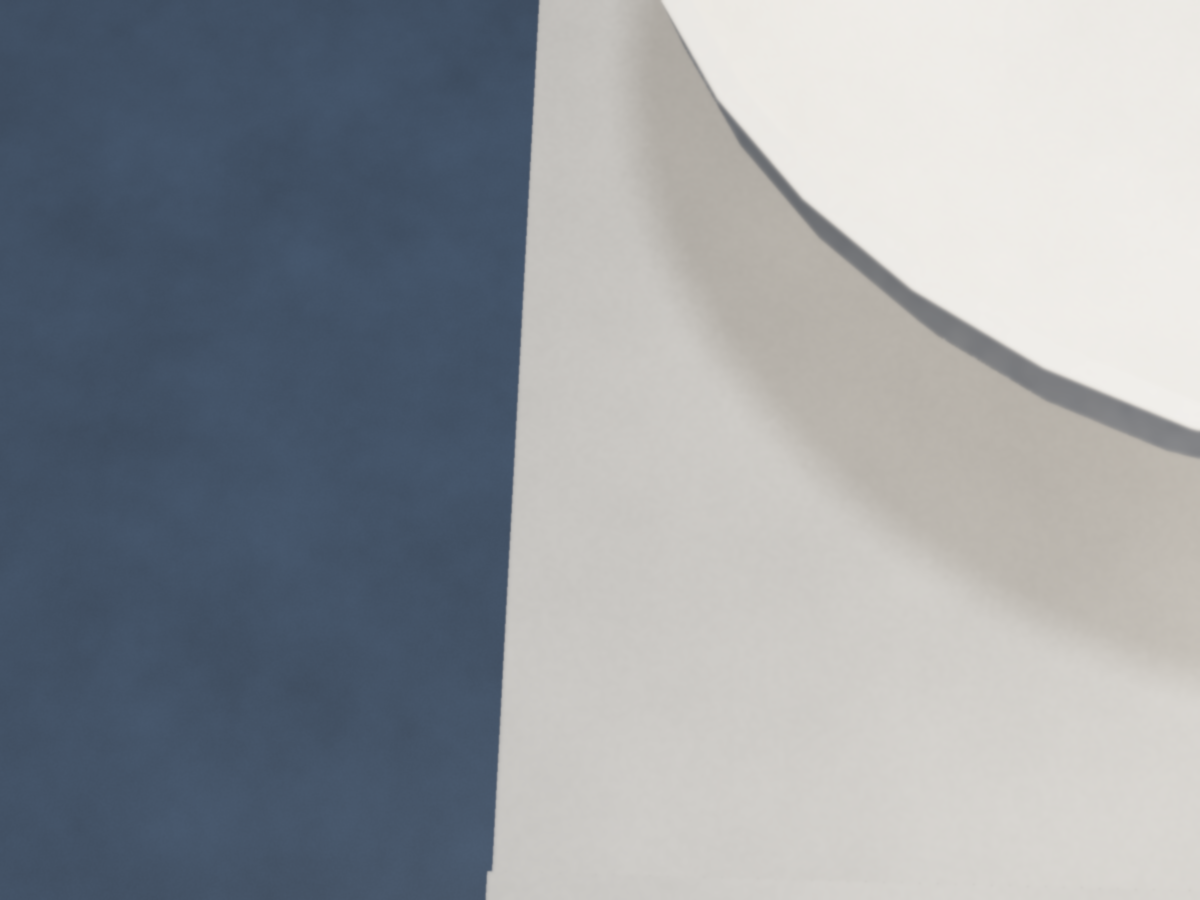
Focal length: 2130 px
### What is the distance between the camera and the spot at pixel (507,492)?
887 mm

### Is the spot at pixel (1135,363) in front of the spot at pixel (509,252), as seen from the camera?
yes

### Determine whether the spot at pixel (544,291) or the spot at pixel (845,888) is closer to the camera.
the spot at pixel (845,888)

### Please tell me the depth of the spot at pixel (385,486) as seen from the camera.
889 mm

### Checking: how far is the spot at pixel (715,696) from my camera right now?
240 mm

